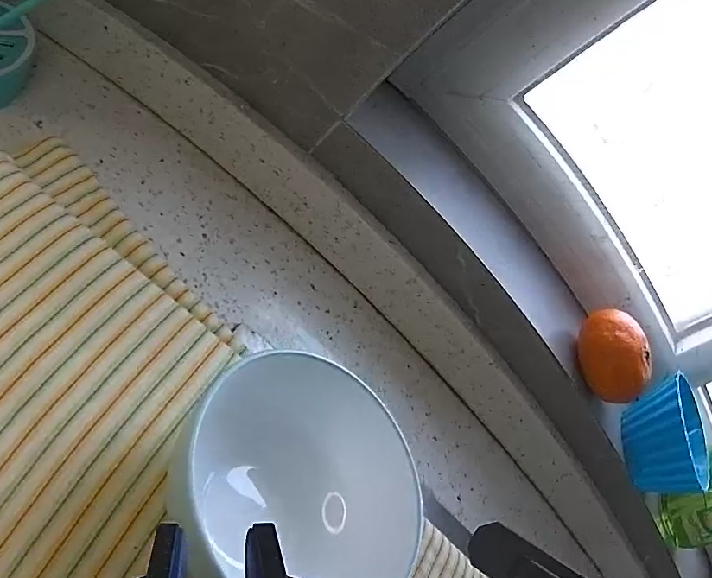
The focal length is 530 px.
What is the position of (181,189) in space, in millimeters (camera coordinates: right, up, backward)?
(-109, 67, -327)

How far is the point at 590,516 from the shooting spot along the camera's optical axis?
450 mm

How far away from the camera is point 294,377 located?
0.683 feet

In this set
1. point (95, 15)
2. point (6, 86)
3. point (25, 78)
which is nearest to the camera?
point (6, 86)

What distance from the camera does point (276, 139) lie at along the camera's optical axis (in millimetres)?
340

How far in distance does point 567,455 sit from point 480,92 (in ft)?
0.99

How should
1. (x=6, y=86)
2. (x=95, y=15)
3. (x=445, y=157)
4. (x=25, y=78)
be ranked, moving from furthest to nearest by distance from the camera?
(x=445, y=157) > (x=95, y=15) > (x=25, y=78) > (x=6, y=86)

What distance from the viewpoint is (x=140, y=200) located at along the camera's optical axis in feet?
0.99

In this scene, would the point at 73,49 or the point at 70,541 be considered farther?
the point at 73,49

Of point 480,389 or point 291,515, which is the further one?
point 480,389

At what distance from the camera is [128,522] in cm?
17.9

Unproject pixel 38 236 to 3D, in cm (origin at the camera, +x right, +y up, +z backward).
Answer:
(-14.2, 3.0, -21.2)

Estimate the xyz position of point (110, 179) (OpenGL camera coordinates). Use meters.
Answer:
(-0.143, 0.072, -0.294)

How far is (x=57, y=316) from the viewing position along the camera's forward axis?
7.92 inches

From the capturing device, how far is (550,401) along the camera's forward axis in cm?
41.0

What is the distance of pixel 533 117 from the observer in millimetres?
423

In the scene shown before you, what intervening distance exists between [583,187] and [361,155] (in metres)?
0.22

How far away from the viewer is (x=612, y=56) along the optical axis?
378 millimetres

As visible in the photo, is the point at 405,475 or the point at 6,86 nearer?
the point at 405,475

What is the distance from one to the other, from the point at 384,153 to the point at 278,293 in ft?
0.38

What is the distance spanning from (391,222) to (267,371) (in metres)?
0.19

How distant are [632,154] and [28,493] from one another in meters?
0.50

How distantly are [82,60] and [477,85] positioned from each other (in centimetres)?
29.8
